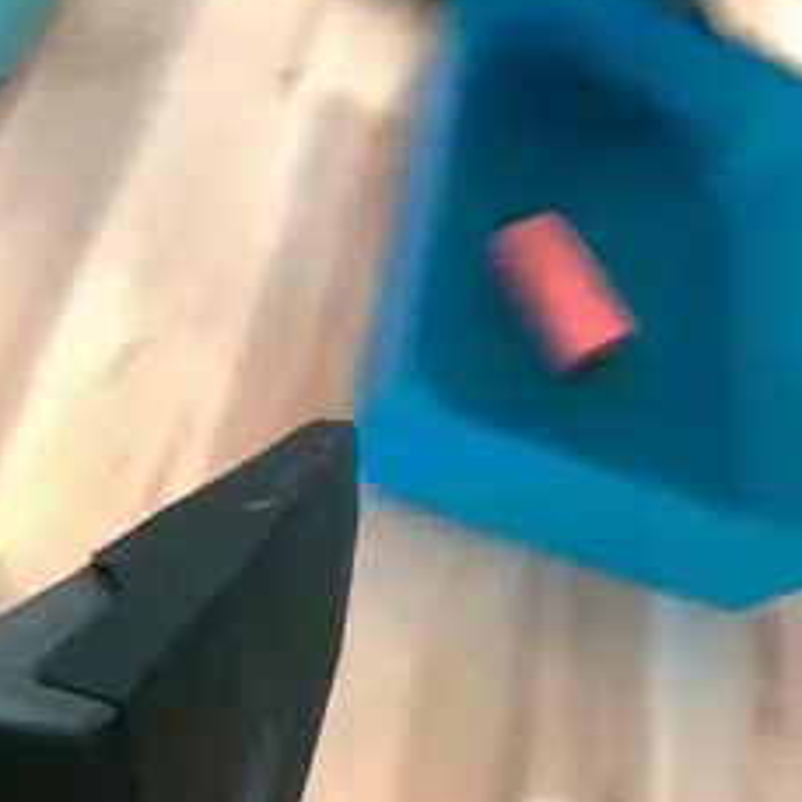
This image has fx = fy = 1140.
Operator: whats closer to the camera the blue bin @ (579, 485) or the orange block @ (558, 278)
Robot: the blue bin
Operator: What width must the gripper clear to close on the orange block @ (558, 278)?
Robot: 36 mm
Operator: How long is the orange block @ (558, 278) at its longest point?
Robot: 63 mm
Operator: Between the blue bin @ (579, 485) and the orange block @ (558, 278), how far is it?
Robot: 119 mm
